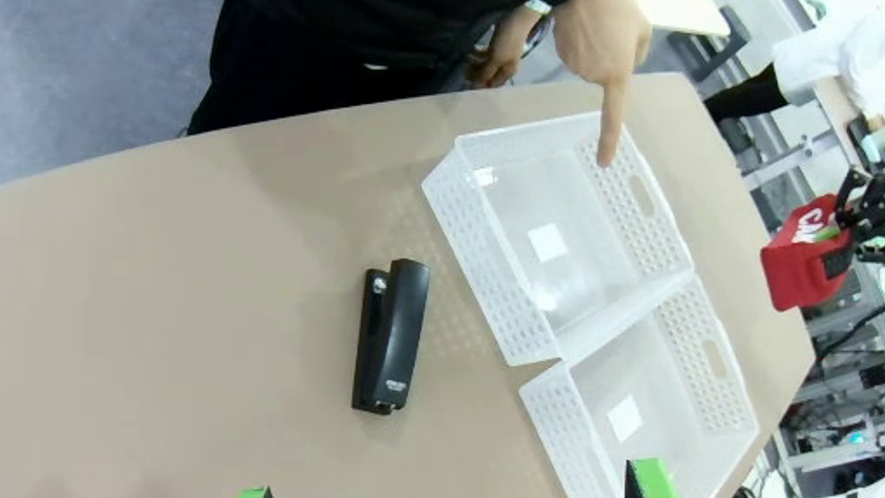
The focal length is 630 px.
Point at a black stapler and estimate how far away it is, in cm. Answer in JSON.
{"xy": [394, 297], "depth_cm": 47.1}
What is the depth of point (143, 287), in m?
0.419
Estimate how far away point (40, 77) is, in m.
1.301
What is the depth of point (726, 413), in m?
0.687
